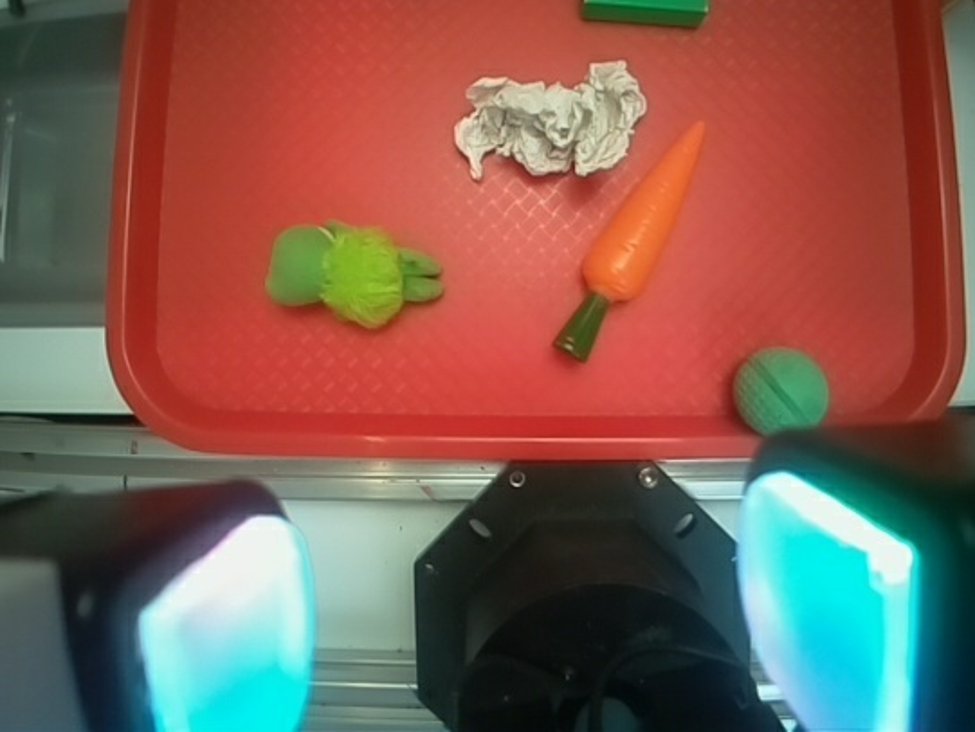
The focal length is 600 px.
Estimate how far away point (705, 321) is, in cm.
28.7
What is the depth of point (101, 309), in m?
0.286
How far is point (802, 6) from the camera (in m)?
0.297
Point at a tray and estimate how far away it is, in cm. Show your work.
Location: (318, 15)
Endpoints: (118, 163), (952, 163)
Size in pixels = 952 − 118 = 834 px
True size ≈ 40.7 cm
Distance = focal length × true size ÷ size in pixels = 600 × 40.7 ÷ 834 = 29.3 cm
